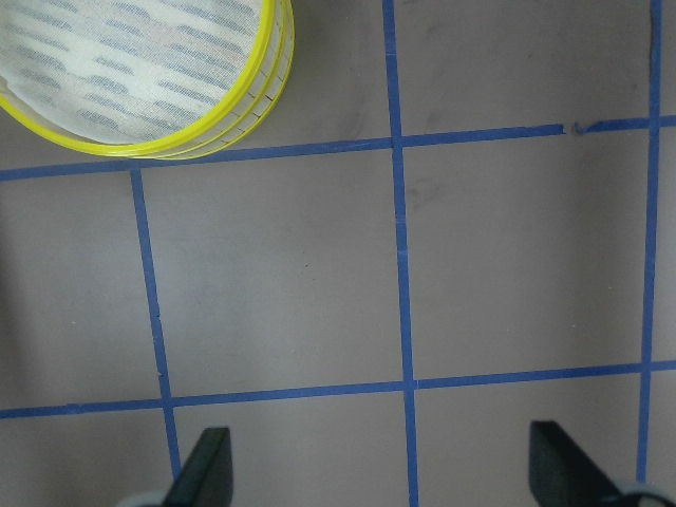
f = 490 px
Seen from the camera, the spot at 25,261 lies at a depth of 18.4 inches.
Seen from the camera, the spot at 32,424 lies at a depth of 19.6 inches.
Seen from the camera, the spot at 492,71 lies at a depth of 17.2 inches.
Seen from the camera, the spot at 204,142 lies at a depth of 14.8 inches.
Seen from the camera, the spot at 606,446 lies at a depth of 19.8 inches.
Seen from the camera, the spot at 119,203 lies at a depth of 18.0 inches.
